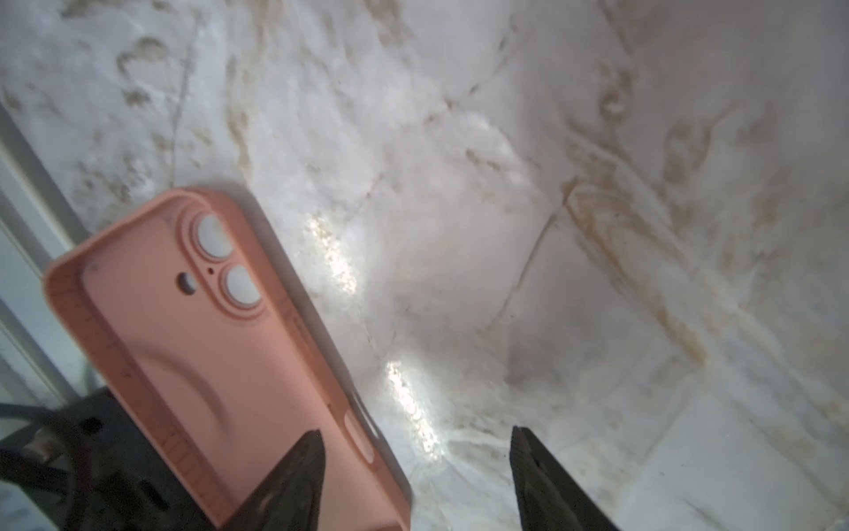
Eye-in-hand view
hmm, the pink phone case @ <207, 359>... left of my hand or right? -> Left for the pink phone case @ <207, 359>.
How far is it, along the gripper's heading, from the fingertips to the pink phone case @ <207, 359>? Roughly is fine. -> Approximately 1 inch.
